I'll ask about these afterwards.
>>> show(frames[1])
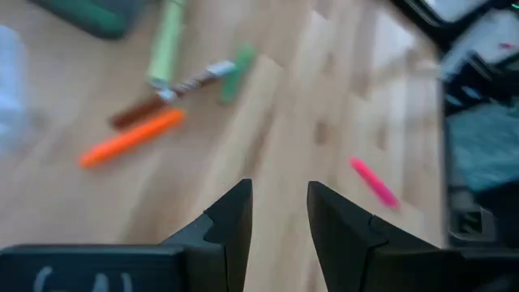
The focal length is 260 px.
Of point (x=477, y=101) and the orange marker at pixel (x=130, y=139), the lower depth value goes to the orange marker at pixel (x=130, y=139).
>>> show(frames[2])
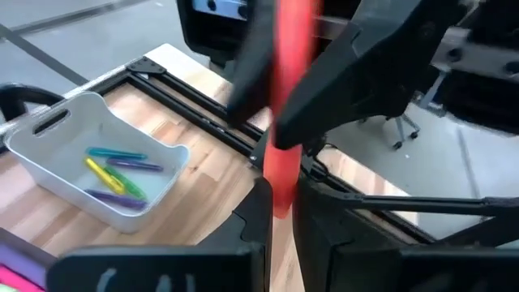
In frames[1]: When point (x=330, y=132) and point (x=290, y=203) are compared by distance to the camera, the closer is point (x=290, y=203).
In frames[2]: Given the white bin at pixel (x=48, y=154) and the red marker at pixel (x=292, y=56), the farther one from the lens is the white bin.
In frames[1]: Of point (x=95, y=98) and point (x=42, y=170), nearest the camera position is point (x=42, y=170).
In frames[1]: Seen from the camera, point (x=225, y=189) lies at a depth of 24.5 cm.
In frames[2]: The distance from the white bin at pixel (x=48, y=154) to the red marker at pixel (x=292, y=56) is 44.4 cm.
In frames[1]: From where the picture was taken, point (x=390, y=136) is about 39.6 cm away.
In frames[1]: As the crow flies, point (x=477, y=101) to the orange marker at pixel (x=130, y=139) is 83.5 cm.
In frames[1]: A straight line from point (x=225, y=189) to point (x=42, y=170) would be 13.7 cm long.
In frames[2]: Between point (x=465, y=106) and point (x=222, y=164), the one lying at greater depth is point (x=222, y=164).
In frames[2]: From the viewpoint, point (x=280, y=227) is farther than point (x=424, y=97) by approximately 34.5 cm.
